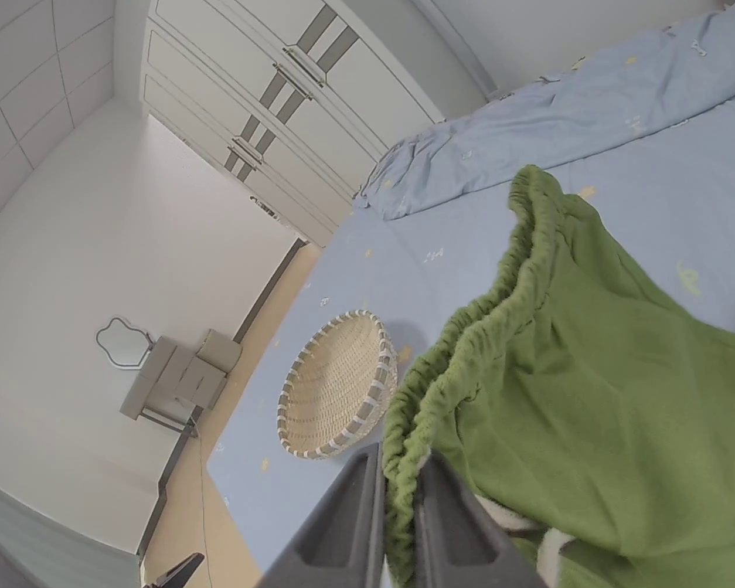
> Depth estimate for point <421, 182>, please.
A: 88.8 cm B: 161.5 cm
A
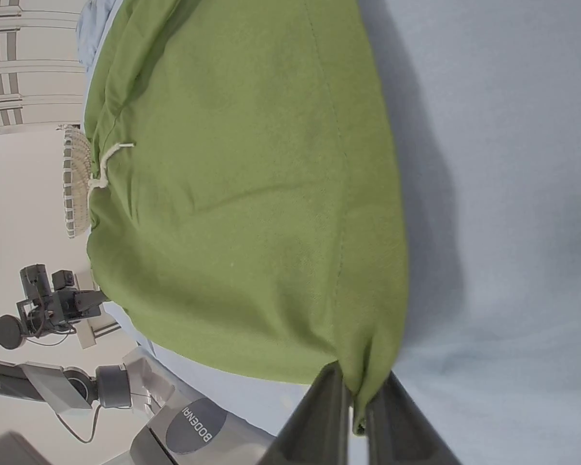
> Depth estimate for point <503, 419>, please.
A: 40.3 cm B: 6.0 cm C: 21.4 cm D: 11.3 cm
B
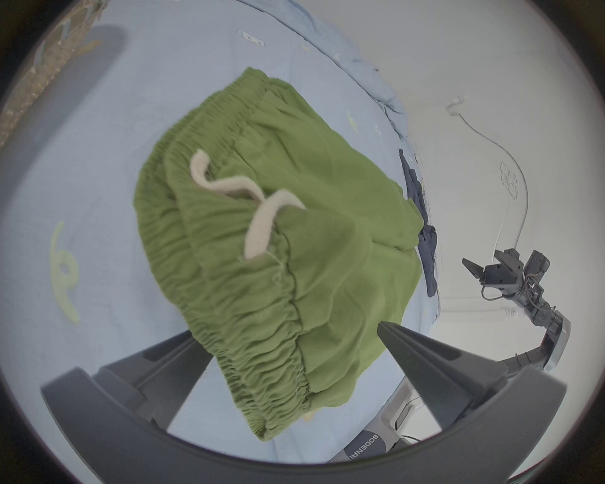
> Depth estimate for point <405, 132>, please.
A: 32.3 cm B: 67.4 cm
B
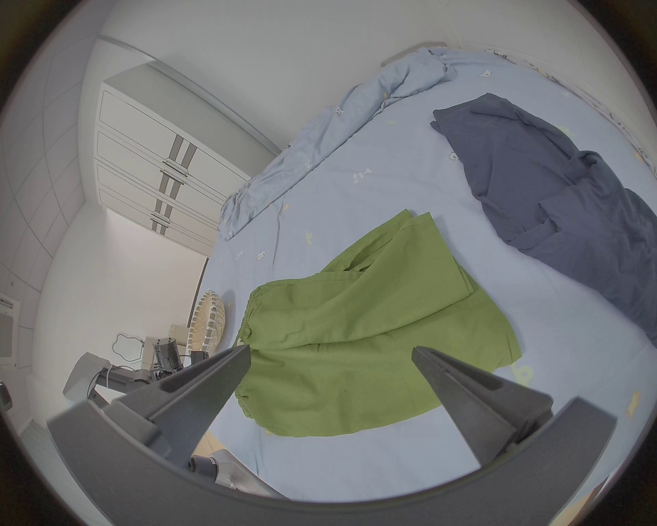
> Depth estimate for point <292, 201>, please.
A: 18.6 cm B: 27.4 cm C: 58.9 cm D: 40.2 cm
C
